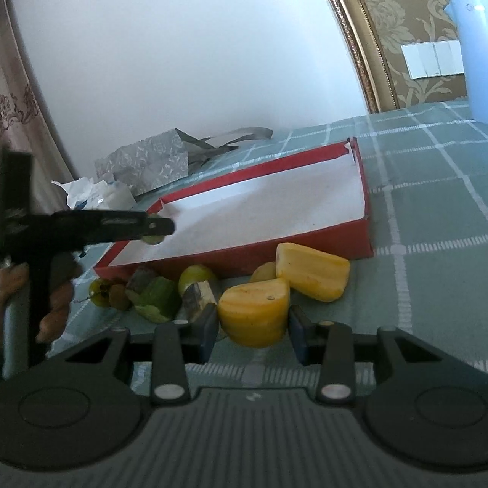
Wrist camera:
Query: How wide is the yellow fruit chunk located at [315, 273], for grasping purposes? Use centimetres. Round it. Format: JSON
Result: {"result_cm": 3}
